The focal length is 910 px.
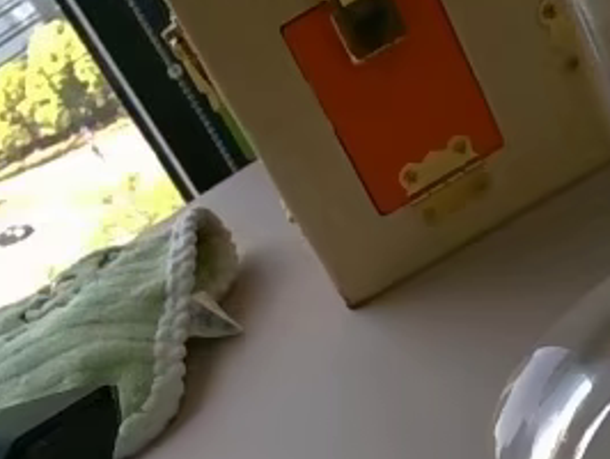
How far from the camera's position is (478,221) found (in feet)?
1.058

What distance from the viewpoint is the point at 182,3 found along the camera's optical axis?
27.6 cm

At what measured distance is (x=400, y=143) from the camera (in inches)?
12.00

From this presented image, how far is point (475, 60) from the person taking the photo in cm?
30.1

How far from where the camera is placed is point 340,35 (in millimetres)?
289

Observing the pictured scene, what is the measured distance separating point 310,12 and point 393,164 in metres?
0.057

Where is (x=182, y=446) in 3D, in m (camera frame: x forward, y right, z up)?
(0.316, -0.044, -0.078)

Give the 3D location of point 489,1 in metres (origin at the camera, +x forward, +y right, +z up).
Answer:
(0.295, 0.059, 0.072)

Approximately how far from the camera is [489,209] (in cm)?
32.1

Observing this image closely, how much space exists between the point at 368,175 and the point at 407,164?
0.014m

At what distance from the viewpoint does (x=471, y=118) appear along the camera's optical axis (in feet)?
1.008

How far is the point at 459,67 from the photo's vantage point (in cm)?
30.0

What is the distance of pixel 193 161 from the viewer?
0.803 m

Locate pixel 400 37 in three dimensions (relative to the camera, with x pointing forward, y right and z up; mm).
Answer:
(293, 30, 59)
